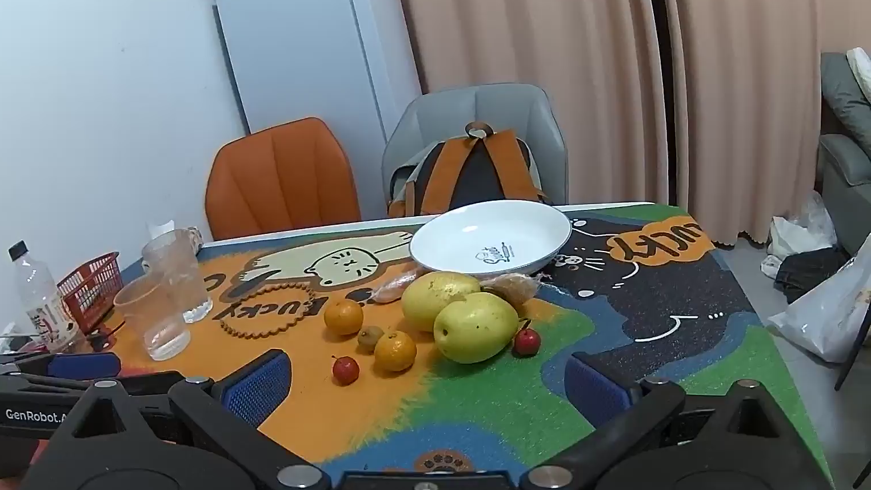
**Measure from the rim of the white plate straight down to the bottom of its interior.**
3.3 cm.

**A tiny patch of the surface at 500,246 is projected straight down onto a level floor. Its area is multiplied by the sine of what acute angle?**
87°.

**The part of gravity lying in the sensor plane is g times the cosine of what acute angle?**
26°.

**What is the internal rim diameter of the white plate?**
18.6 cm.

